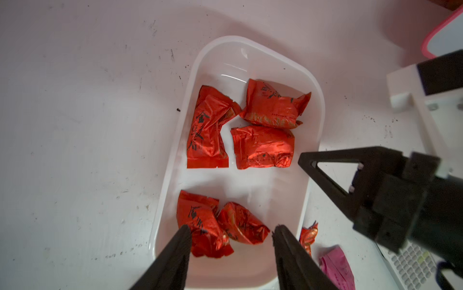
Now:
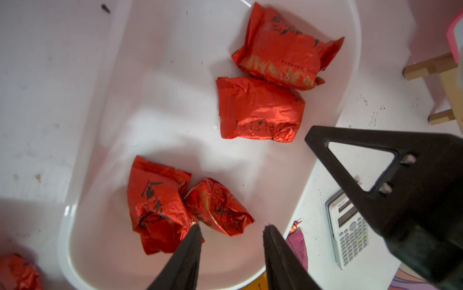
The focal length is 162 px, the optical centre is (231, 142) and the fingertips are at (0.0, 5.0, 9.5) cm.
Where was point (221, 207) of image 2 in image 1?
[244, 223]
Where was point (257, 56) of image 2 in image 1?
[255, 112]
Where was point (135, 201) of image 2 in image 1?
[184, 220]
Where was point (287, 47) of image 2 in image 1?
[273, 105]
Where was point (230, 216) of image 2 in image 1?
[252, 230]
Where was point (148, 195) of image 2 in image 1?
[192, 216]
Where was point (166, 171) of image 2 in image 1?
[201, 199]
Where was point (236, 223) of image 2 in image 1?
[257, 235]
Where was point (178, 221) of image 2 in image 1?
[214, 233]
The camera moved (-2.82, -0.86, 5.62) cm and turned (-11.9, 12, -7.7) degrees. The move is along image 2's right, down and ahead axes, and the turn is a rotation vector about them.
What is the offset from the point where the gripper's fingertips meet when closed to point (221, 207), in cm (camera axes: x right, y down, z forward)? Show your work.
In image 1: (244, 223)
Lens distortion: small, but non-square pixels can throw off triangulation
Depth ~ 15.2 cm
Right of the camera ~ -1.0 cm
Down from the camera ~ 5.7 cm
Offset = (right, down, depth) - fingertips = (-1.0, 5.7, 15.2) - (0.0, 5.0, 9.5) = (-1.0, 0.7, 5.7) cm
Is that point where the fingertips would close? no
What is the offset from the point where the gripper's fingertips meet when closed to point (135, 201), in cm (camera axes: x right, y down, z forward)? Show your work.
In image 1: (184, 220)
Lens distortion: small, but non-square pixels can throw off triangulation
Depth ~ 13.1 cm
Right of the camera ~ -7.8 cm
Down from the camera ~ 4.4 cm
Offset = (right, down, depth) - fingertips = (-7.8, 4.4, 13.1) - (0.0, 5.0, 9.5) = (-7.8, -0.6, 3.6) cm
Is that point where the fingertips would close? no
